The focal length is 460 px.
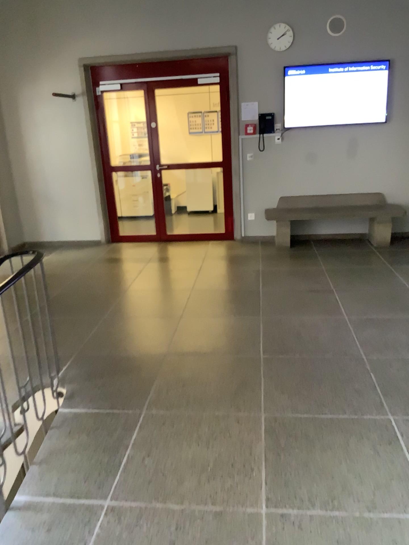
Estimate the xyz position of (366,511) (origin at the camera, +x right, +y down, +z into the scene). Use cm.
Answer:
(68, 102, 190)

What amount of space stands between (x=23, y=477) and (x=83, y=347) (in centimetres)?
135

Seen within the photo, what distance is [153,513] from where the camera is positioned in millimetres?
1947

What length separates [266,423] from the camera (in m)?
2.48

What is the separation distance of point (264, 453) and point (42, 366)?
1.29 m

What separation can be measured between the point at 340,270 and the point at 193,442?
306 centimetres

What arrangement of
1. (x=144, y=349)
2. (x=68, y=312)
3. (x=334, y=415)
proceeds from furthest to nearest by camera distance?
(x=68, y=312) > (x=144, y=349) > (x=334, y=415)

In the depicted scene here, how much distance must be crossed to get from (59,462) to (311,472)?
122 centimetres

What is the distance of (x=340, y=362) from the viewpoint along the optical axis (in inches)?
121

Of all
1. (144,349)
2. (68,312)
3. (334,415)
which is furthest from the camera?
(68,312)

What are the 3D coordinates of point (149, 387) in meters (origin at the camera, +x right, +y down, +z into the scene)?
(-0.35, 0.77, 2.90)

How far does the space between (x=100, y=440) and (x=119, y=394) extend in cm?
45

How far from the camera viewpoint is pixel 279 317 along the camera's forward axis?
12.6ft

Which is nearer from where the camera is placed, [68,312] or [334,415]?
[334,415]

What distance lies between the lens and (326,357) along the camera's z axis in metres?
3.13

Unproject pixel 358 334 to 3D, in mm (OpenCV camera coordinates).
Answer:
(1162, 510, 3438)

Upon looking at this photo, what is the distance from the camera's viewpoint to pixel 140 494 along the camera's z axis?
2.06m

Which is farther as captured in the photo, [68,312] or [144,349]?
[68,312]

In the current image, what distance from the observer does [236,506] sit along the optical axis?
1960 millimetres

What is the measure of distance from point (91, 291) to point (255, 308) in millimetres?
1726

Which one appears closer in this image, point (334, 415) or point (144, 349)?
point (334, 415)

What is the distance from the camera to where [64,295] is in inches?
181

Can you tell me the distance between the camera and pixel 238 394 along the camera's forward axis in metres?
2.78
